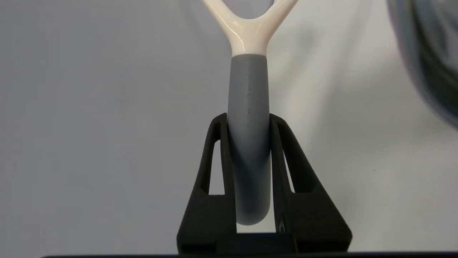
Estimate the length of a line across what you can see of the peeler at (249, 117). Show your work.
Actual size ≈ 9.9 cm
Endpoints: (249, 19), (249, 225)
Apparent size = 225 − 19 = 206 px
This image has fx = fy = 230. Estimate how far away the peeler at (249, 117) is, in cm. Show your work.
Depth = focal length × actual size / apparent size = 230 × 9.9 / 206 = 11.1 cm
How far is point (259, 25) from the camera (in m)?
0.11
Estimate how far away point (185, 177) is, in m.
0.24
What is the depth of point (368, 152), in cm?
17.6
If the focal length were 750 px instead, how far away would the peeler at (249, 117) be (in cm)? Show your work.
Depth = focal length × actual size / apparent size = 750 × 9.9 / 206 = 36.0 cm
